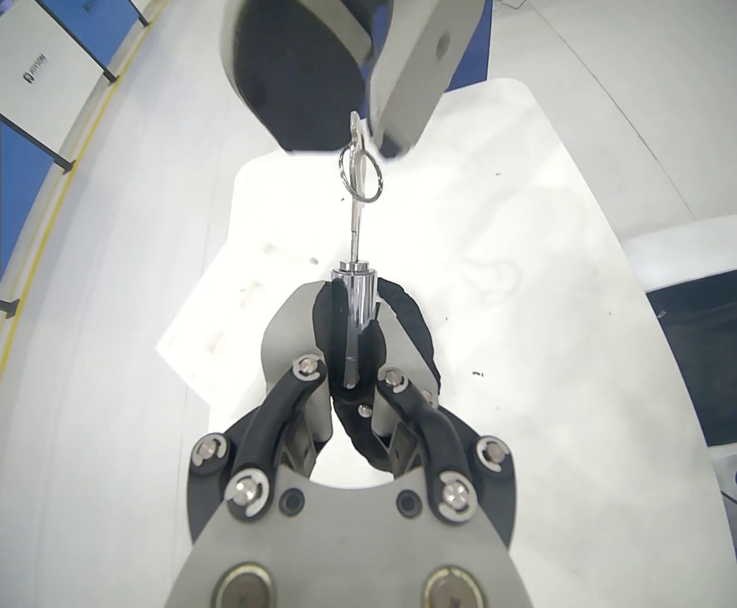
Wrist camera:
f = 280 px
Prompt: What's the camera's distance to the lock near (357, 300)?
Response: 108 millimetres.

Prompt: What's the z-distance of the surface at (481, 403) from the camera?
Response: 316 millimetres.

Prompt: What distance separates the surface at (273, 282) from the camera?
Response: 432 millimetres.

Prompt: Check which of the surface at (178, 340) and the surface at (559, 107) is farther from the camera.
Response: The surface at (559, 107).

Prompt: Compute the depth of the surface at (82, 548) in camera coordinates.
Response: 1079 millimetres.

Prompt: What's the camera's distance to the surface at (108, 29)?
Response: 2804 millimetres.

